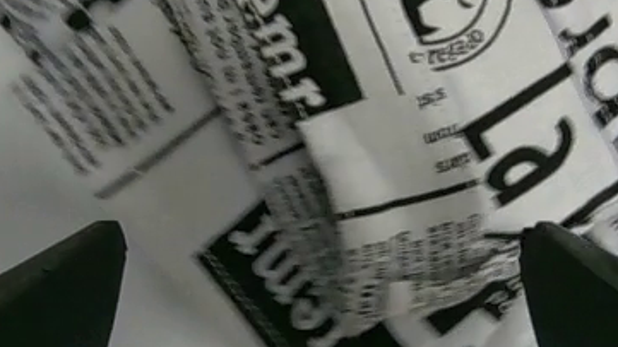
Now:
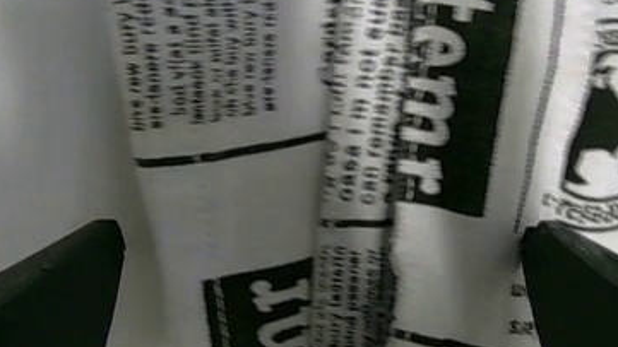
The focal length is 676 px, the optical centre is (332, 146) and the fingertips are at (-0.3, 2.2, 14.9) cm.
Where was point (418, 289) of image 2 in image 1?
[343, 176]
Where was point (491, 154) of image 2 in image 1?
[342, 50]
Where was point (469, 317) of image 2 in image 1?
[398, 177]
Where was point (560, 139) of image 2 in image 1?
[393, 9]
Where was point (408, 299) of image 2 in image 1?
[338, 188]
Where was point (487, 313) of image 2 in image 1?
[412, 167]
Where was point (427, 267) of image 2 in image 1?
[342, 157]
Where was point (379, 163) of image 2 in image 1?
[269, 104]
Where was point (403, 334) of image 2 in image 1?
[345, 214]
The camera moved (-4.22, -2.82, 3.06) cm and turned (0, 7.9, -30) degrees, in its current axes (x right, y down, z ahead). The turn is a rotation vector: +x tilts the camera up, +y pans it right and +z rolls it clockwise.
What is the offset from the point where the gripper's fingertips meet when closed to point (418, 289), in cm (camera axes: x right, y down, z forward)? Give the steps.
Match in image 1: (343, 176)
Lens distortion: small
Corrected for the turn = (343, 176) rotated by (0, -7.9, 30) degrees = (237, 154)
Parallax in x = 237 - 418 = -181 px
Pixels from centre = 237 - 332 = -95 px
Depth = (focal length · move right - pixels from centre · move ahead) / parallax = (676 · (-4.22) - (-95) · 3.06) / (-181) = (-2852.72 - (-290.7)) / (-181) = -2562.02 / (-181) = 14.2 cm
Right of the camera = (x - centre x) · depth / focal length = (418 - 332) · 14.2 / 676 = 1.8 cm
Down from the camera = (y - centre y) · depth / focal length = (289 - 146) · 14.2 / 676 = 3.0 cm
From the fingertips = (right, down, depth) - fingertips = (1.8, 3.0, 14.2) - (-0.3, 2.2, 14.9) = (2.1, 0.8, -0.7) cm
Between the fingers? maybe
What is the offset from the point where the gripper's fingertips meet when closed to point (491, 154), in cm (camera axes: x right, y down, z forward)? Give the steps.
Match in image 1: (342, 50)
Lens distortion: small
Corrected for the turn = (342, 50) rotated by (0, -7.9, 30) degrees = (300, 44)
Parallax in x = 300 - 491 = -191 px
Pixels from centre = 300 - 332 = -32 px
Depth = (focal length · move right - pixels from centre · move ahead) / parallax = (676 · (-4.22) - (-32) · 3.06) / (-191) = (-2852.72 - (-97.92)) / (-191) = -2754.8 / (-191) = 14.4 cm
Right of the camera = (x - centre x) · depth / focal length = (491 - 332) · 14.4 / 676 = 3.4 cm
Down from the camera = (y - centre y) · depth / focal length = (154 - 146) · 14.4 / 676 = 0.2 cm
From the fingertips = (right, down, depth) - fingertips = (3.4, 0.2, 14.4) - (-0.3, 2.2, 14.9) = (3.7, -2.0, -0.5) cm
Between the fingers? maybe
